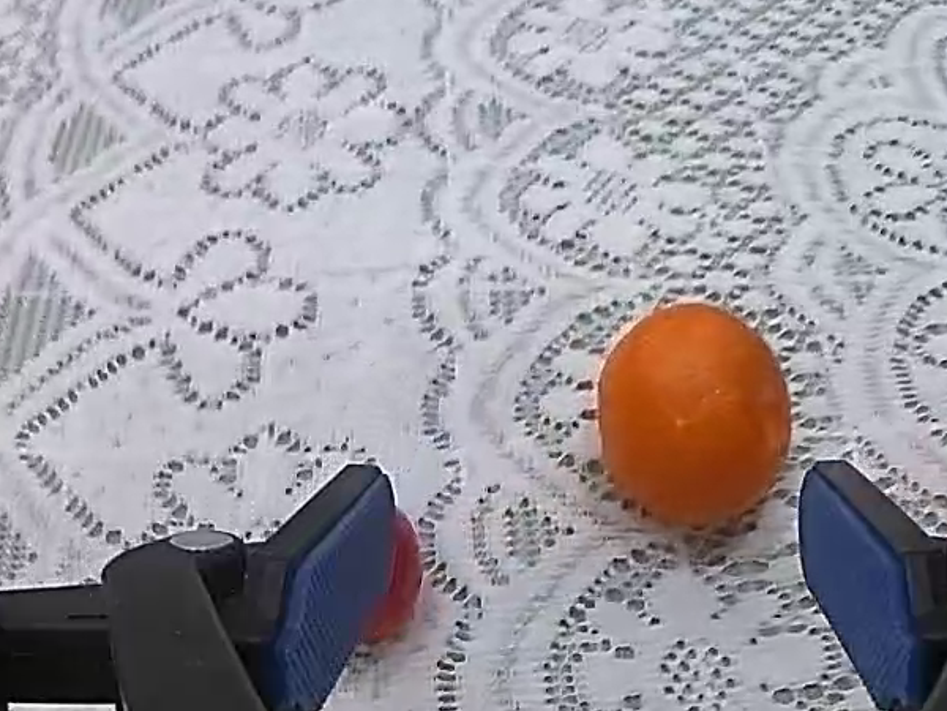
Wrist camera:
Is the big orange at [693, 414] less than 2.6 centimetres in width? (yes/no)
no
In which horizontal direction must the big orange at [693, 414] be translated to be centred in the frame?
left
